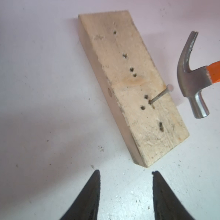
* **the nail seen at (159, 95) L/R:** right
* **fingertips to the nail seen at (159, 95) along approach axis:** 7.4cm
